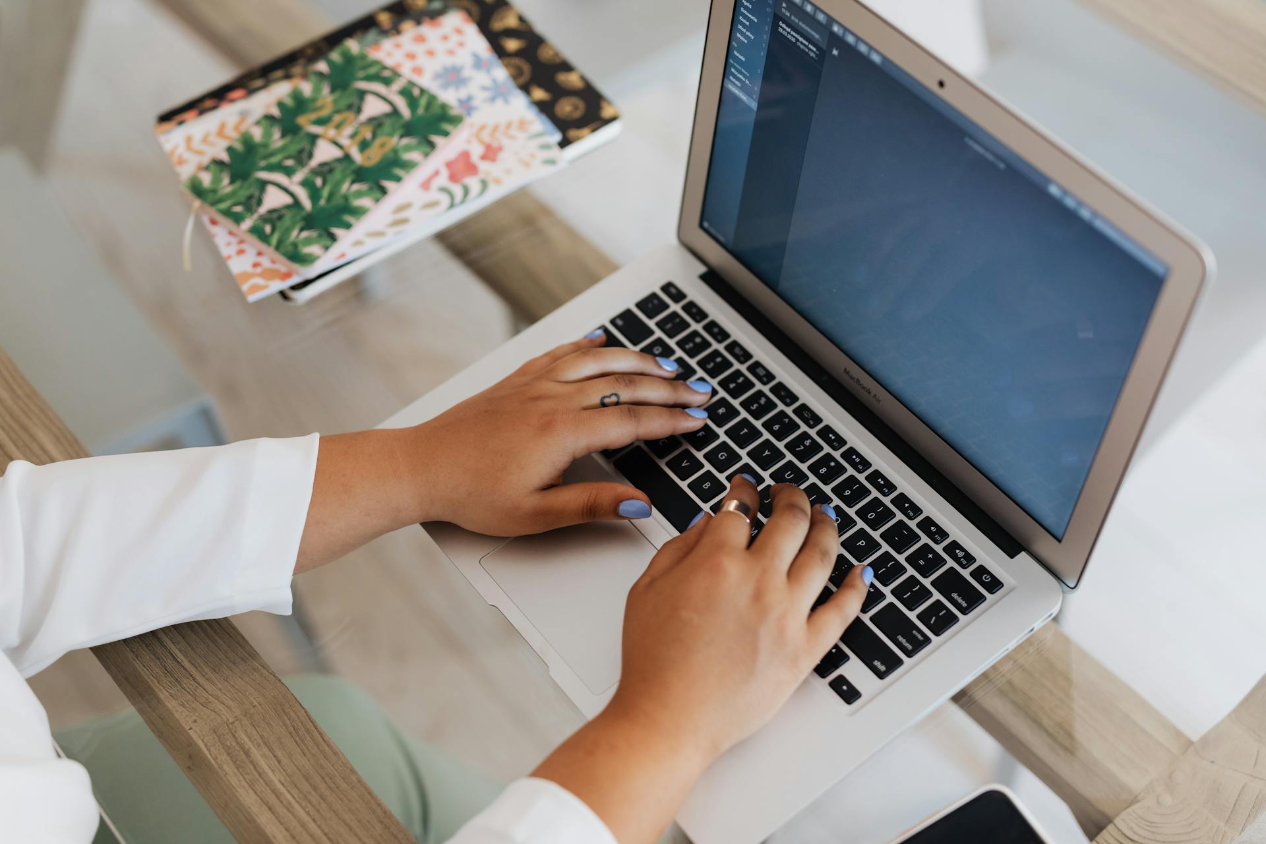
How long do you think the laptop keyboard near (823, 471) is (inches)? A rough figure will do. about 10 in
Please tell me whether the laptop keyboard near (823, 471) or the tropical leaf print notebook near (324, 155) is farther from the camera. the tropical leaf print notebook
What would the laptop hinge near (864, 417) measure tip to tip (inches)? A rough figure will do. about 9 in
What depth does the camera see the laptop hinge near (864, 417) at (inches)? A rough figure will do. about 36 in
